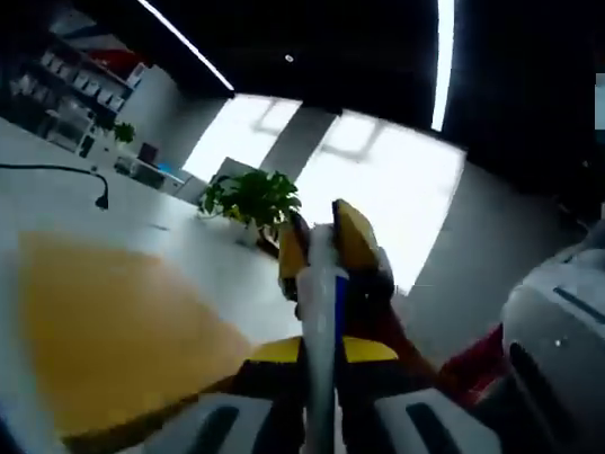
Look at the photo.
Looking through the camera, the spot at (281, 161) is about 10.5 ft away.
Looking through the camera, the spot at (187, 269) is about 1.4 ft away.
Looking through the camera, the spot at (278, 47) is about 8.8 ft away.
Looking through the camera, the spot at (359, 153) is about 9.3 ft away.
Looking through the camera, the spot at (453, 211) is about 7.3 ft away.
Looking through the camera, the spot at (471, 99) is about 6.0 ft away.
